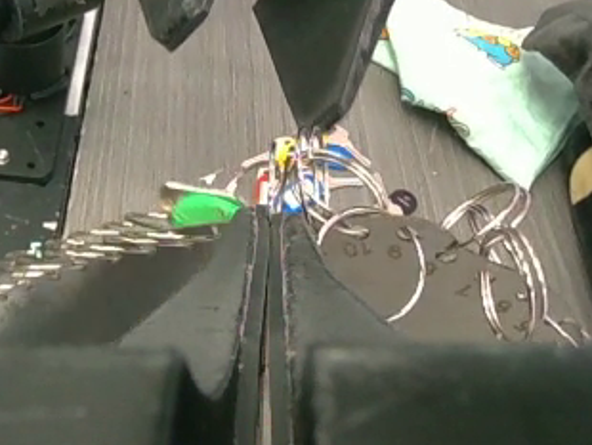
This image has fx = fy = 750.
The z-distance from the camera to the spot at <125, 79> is 61.0 centimetres.
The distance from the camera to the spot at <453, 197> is 61.6 centimetres.
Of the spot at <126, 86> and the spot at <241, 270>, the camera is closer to the spot at <241, 270>.
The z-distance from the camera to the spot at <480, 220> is 60.1 centimetres.
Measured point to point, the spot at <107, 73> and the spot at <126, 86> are 2.1 centimetres apart.
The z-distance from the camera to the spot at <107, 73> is 61.1 centimetres.
